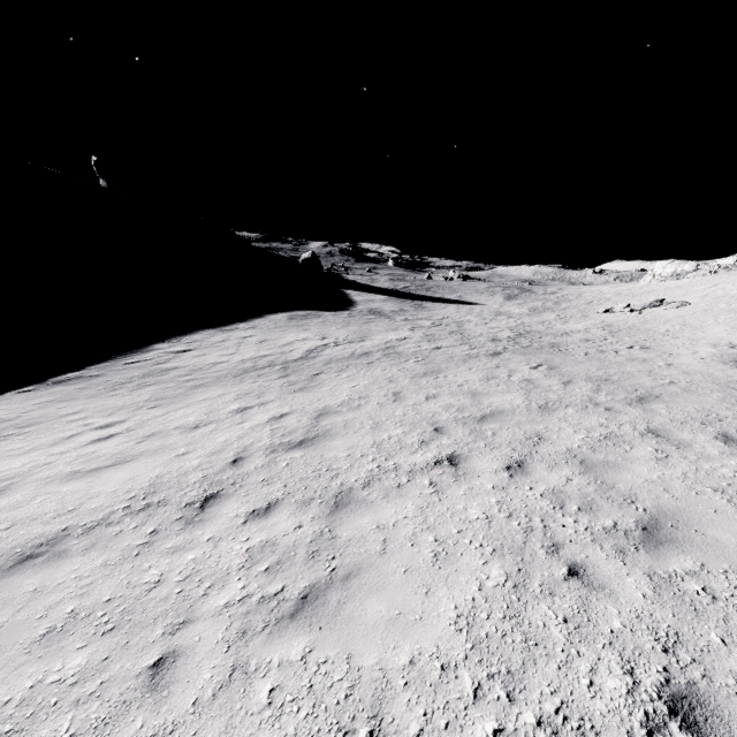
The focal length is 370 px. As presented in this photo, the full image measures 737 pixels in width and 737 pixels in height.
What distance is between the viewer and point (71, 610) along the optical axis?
4.05m

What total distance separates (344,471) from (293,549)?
195cm

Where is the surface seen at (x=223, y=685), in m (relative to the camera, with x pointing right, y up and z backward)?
(-1.22, -2.68, -3.11)

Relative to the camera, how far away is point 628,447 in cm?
669

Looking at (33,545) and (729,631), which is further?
(33,545)

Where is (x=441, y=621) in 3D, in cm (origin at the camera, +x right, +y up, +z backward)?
(70, -240, -351)

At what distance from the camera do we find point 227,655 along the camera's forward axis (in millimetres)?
3375

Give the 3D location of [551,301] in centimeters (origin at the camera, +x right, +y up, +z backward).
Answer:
(1966, 726, -3969)

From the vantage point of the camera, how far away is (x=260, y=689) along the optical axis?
3.05 meters

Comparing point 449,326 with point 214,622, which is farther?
point 449,326

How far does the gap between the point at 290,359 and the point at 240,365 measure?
2.08 metres

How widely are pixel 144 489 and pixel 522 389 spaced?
9247 mm

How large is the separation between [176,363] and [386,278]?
162 ft

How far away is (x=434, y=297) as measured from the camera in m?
46.1

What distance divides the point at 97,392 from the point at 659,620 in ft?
50.8

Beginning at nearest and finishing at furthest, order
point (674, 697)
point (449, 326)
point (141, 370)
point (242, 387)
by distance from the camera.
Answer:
point (674, 697), point (242, 387), point (141, 370), point (449, 326)

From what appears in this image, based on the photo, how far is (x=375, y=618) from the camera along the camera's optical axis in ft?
11.8

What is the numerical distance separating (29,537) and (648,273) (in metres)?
58.6

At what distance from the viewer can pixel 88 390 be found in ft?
42.8

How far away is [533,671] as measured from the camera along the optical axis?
9.79 feet

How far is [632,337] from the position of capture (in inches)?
742

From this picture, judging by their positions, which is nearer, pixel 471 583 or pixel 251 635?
pixel 251 635

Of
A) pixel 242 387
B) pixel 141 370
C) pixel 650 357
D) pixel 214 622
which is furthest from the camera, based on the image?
pixel 141 370
